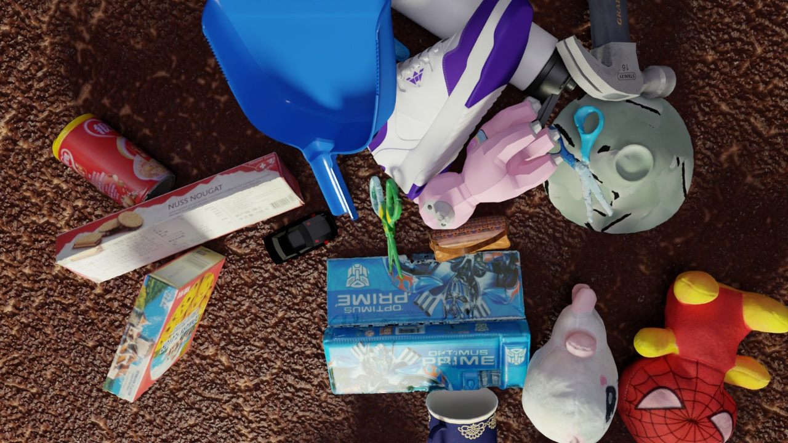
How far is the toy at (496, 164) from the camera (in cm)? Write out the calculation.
Edge pixels: (429, 227), (540, 124)
Actual size across the line of sight ≈ 16.0 cm
Size in the image = √((540 - 429)² + (227 - 124)²) = 151 px
Focal length ≈ 560 px
Depth = focal length · actual size / size in the image = 560 · 16.0 / 151 = 59.3 cm
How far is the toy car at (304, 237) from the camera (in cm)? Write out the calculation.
Edge pixels: (268, 252), (334, 221)
Actual size across the line of sight ≈ 8.9 cm
Size in the image = √((334 - 268)² + (252 - 221)²) = 73 px
Depth = focal length · actual size / size in the image = 560 · 8.9 / 73 = 68.3 cm
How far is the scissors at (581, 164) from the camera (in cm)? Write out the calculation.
Edge pixels: (578, 108), (589, 223)
Actual size across the line of sight ≈ 12.5 cm
Size in the image = √((589 - 578)² + (223 - 108)²) = 116 px
Depth = focal length · actual size / size in the image = 560 · 12.5 / 116 = 60.3 cm
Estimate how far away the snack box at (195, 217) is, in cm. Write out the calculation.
Edge pixels: (59, 264), (292, 175)
Actual size across the line of sight ≈ 29.0 cm
Size in the image = √((292 - 59)² + (264 - 175)²) = 249 px
Depth = focal length · actual size / size in the image = 560 · 29.0 / 249 = 65.2 cm
